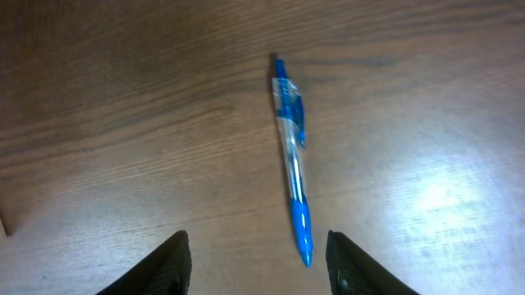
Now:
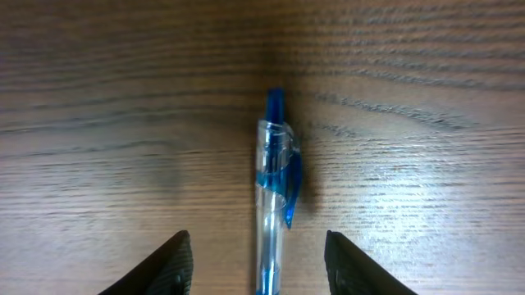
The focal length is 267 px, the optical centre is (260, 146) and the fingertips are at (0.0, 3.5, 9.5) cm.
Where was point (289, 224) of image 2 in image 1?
[303, 145]
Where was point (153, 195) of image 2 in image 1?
[216, 146]
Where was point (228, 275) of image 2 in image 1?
[271, 197]
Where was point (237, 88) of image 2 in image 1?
[259, 66]
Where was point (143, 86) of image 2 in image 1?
[205, 76]
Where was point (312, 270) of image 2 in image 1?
[327, 180]
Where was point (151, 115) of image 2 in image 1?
[211, 92]
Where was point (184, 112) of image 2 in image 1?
[230, 87]
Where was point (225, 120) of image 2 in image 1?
[255, 87]
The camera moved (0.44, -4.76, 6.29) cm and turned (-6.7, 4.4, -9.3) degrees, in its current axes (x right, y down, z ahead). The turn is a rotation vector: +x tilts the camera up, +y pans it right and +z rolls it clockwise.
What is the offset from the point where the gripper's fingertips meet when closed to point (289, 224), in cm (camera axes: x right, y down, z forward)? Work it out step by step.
Match in image 1: (303, 145)
Lens distortion: small
Without the rotation = (303, 145) rotated by (6.7, -4.4, 9.3) degrees = (285, 119)
Shift in y = 119 − 224 = -105 px
Pixels from centre = 119 − 146 = -27 px
Depth = (focal length × move down − pixels from centre × move ahead) ÷ shift = (267 × (-4.76) − (-27) × 6.29) ÷ (-105) = (-1270.92 − (-169.83)) ÷ (-105) = -1101.09 ÷ (-105) = 10.5 cm
Right of the camera = (x − centre x) × depth ÷ focal length = (289 − 260) × 10.5 ÷ 267 = 1.1 cm
Down from the camera = (y − centre y) × depth ÷ focal length = (224 − 146) × 10.5 ÷ 267 = 3.1 cm
From the fingertips = (right, down, depth) − fingertips = (1.1, 3.1, 10.5) − (0.0, 3.5, 9.5) = (1.1, -0.4, 1.0) cm
Between the fingers? maybe
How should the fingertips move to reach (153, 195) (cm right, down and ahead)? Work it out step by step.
Match in image 1: (216, 146)
Lens distortion: small
Without the rotation = (216, 146) rotated by (6.7, -4.4, 9.3) degrees = (197, 106)
Shift in y = 106 − 195 = -89 px
Pixels from centre = 106 − 146 = -40 px
Depth = (focal length × move down − pixels from centre × move ahead) ÷ shift = (267 × (-4.76) − (-40) × 6.29) ÷ (-89) = (-1270.92 − (-251.6)) ÷ (-89) = -1019.32 ÷ (-89) = 11.5 cm
Right of the camera = (x − centre x) × depth ÷ focal length = (153 − 260) × 11.5 ÷ 267 = -4.6 cm
Down from the camera = (y − centre y) × depth ÷ focal length = (195 − 146) × 11.5 ÷ 267 = 2.1 cm
From the fingertips = (right, down, depth) − fingertips = (-4.6, 2.1, 11.5) − (0.0, 3.5, 9.5) = (-4.6, -1.4, 2.0) cm
Between the fingers? no
